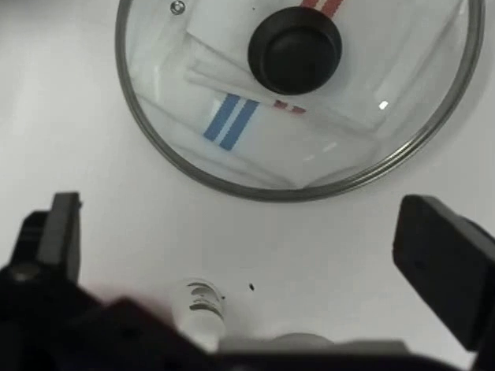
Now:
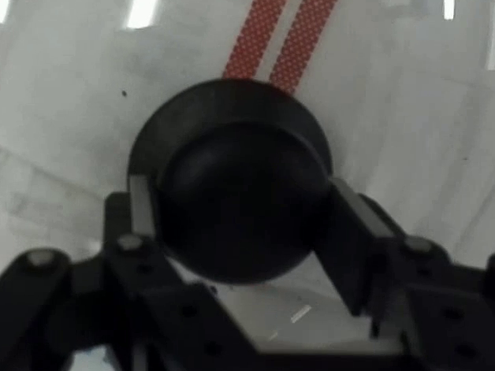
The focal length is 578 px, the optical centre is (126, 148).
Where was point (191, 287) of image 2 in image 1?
on the gripper
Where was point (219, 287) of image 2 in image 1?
[288, 121]
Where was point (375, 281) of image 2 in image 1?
on the gripper
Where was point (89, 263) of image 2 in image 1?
on the gripper
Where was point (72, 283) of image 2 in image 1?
on the gripper
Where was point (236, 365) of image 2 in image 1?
on the gripper
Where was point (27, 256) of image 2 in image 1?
on the gripper
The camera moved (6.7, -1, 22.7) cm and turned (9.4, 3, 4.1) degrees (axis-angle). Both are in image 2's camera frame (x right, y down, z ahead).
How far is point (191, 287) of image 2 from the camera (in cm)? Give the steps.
Match in image 1: it moves with the camera, so can't triangulate
Depth: about 10.3 cm
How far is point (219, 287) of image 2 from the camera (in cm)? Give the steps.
Match in image 1: (288, 121)
Lens distortion: small
Without the rotation = (288, 121) rotated by (-9.4, -3, -4.1) degrees = (257, 205)
Disparity in y = 205 - 287 = -82 px
Pixels from centre = 205 - 148 = 57 px
Depth = (focal length * move down - pixels from centre * move ahead) / disparity = (578 * (-1) - 57 * 22.7) / (-82) = (-578 - 1293.9) / (-82) = -1871.9 / (-82) = 22.8 cm
